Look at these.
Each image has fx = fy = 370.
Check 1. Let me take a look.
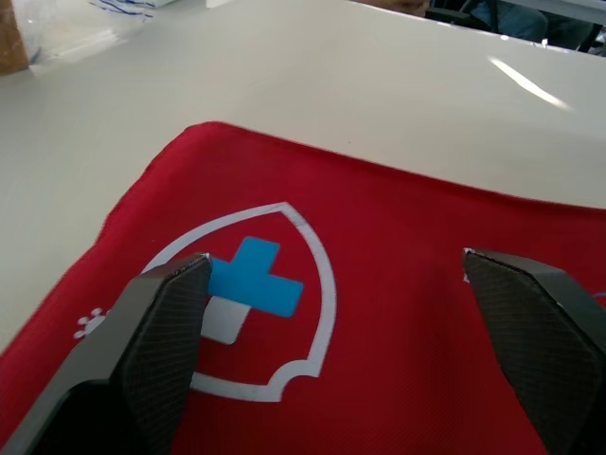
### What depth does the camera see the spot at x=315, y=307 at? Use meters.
Along the camera's viewing axis, the spot at x=315, y=307 is 0.106 metres out.

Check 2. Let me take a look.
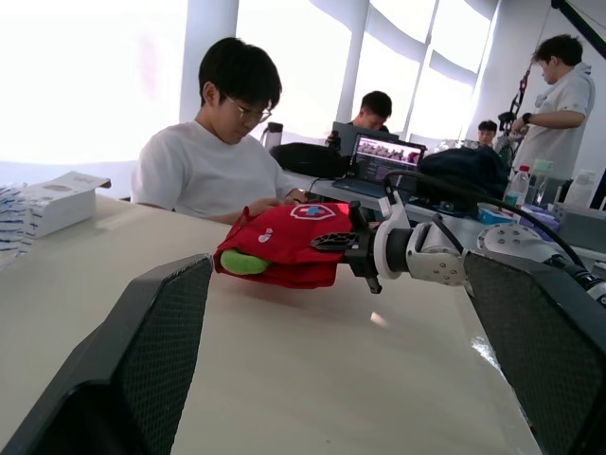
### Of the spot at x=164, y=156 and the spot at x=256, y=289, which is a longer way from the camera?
Of the spot at x=164, y=156 and the spot at x=256, y=289, the one with the larger depth is the spot at x=164, y=156.

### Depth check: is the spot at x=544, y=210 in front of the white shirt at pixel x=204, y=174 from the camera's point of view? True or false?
False.

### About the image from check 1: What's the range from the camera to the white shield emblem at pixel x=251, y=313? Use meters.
The image puts the white shield emblem at pixel x=251, y=313 at a depth of 0.104 metres.

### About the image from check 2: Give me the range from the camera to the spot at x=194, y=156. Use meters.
The depth of the spot at x=194, y=156 is 0.965 metres.

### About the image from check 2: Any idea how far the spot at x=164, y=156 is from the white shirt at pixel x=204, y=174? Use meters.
In the real scene, the spot at x=164, y=156 and the white shirt at pixel x=204, y=174 are separated by 0.107 metres, point to point.

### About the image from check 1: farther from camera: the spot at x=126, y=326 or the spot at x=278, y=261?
Looking at the spot at x=126, y=326 and the spot at x=278, y=261, the one further back is the spot at x=278, y=261.

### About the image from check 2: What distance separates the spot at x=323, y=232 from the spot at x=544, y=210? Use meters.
The segment joining the spot at x=323, y=232 and the spot at x=544, y=210 has a length of 1.216 metres.

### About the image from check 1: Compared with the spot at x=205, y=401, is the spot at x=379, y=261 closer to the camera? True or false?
False.

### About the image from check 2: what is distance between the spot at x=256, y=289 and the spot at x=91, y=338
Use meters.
The spot at x=256, y=289 and the spot at x=91, y=338 are 0.414 metres apart.

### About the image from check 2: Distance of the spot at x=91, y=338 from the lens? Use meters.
From the look of it, the spot at x=91, y=338 is 0.063 metres from the camera.

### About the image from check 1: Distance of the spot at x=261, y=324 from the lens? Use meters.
The spot at x=261, y=324 lies at roughly 0.102 metres from the camera.

